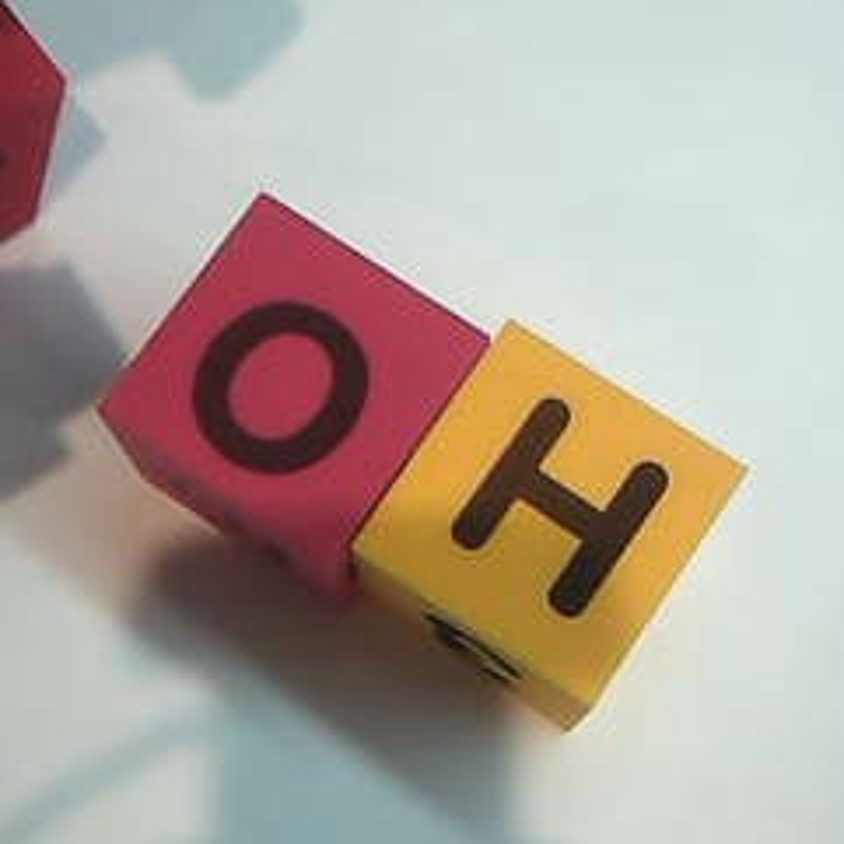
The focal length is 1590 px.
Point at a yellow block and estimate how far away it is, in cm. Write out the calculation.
Location: (544, 516)
Opposite edges: (457, 646), (626, 392)
Size in pixels = sqrt((626 - 457)**2 + (646 - 392)**2) = 305 px
True size ~ 5.3 cm
Depth = focal length * true size / size in pixels = 1590 * 5.3 / 305 = 27.6 cm
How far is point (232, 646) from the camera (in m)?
0.317
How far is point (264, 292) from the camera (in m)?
0.282
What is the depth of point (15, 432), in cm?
32.9
